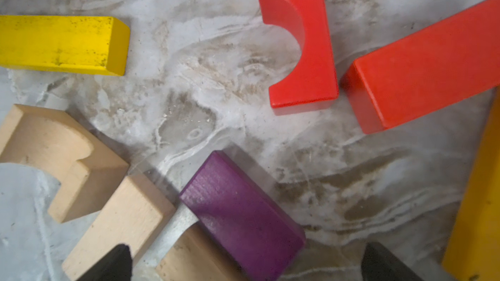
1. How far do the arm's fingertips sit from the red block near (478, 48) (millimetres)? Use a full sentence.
The gap from the gripper tips to the red block near (478, 48) is around 113 mm.
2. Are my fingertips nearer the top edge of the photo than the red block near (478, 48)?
No.
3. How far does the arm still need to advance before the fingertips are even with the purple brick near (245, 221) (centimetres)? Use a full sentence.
The approach-axis offset between the TCP and the purple brick near (245, 221) is 2 cm.
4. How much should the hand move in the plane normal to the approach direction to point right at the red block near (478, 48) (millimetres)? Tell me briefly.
Go 84 mm right and 70 mm up.
